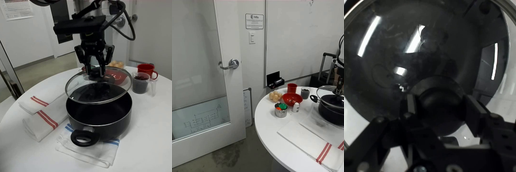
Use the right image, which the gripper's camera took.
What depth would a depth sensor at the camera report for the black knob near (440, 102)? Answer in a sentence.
It's roughly 14.9 centimeters from the lens.
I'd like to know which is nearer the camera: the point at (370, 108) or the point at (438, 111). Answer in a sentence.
The point at (438, 111) is in front.
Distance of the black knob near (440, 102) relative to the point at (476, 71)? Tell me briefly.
About 8.7 centimeters apart.
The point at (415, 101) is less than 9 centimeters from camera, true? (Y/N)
N
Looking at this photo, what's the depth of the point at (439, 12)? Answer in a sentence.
It's 19.2 centimeters away.
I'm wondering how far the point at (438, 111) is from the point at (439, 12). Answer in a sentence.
I'd say 10.9 centimeters.
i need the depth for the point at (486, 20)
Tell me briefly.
Maybe 20.2 centimeters.
